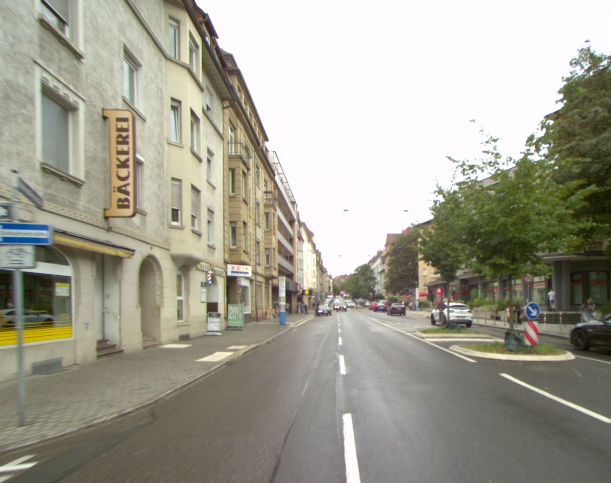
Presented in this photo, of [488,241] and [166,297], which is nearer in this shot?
[488,241]

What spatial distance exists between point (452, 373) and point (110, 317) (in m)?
10.0

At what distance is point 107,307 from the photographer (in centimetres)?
1227

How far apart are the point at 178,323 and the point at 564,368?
46.1ft

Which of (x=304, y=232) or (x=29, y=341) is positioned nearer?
(x=29, y=341)

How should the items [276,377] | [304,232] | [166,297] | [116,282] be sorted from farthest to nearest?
1. [304,232]
2. [166,297]
3. [116,282]
4. [276,377]

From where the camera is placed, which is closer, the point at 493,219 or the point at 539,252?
the point at 539,252

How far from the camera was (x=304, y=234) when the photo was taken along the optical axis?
72401 millimetres

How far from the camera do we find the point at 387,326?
24313 millimetres

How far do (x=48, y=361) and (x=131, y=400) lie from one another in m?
3.22

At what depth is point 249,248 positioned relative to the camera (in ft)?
85.7

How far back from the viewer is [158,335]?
47.6ft

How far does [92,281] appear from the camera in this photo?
11.2m

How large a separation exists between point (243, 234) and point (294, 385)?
1769cm

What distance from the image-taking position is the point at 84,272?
425 inches

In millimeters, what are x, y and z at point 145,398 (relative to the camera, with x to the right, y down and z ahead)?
(-3011, 3023, 7417)

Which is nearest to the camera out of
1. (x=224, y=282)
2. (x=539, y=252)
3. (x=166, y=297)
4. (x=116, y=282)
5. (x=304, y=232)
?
(x=539, y=252)

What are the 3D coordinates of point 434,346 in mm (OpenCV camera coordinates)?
(4498, 3599, 12335)

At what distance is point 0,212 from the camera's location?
28.0ft

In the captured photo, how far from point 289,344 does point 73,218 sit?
29.2ft

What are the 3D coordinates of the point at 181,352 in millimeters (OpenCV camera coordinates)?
(-4232, 3886, 13584)

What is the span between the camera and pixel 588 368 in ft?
26.0

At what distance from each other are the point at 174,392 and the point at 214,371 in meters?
2.32
